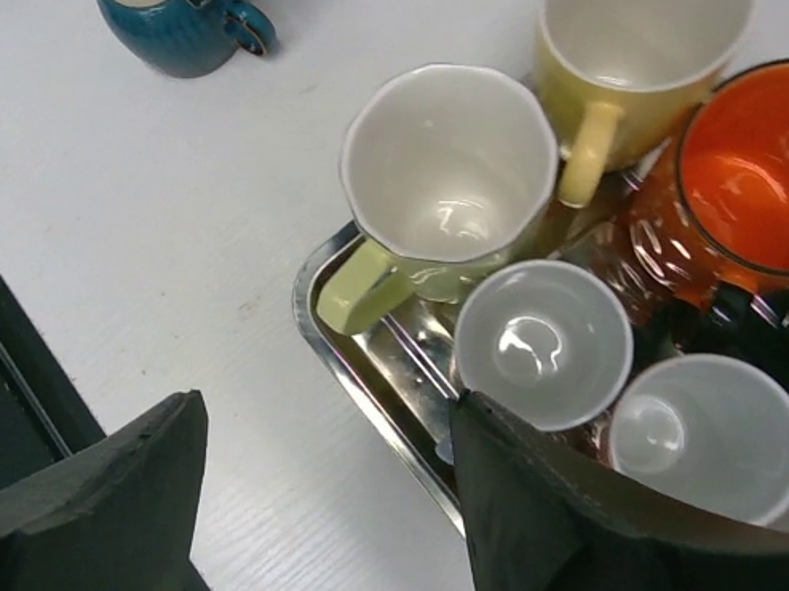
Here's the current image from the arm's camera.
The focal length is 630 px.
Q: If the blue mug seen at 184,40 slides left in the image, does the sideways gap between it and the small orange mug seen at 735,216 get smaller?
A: no
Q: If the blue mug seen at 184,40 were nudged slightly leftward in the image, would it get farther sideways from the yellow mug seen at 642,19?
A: yes
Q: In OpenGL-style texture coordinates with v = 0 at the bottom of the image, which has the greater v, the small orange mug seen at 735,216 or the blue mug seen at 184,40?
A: the blue mug
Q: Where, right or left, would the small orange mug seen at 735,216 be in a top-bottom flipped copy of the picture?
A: right
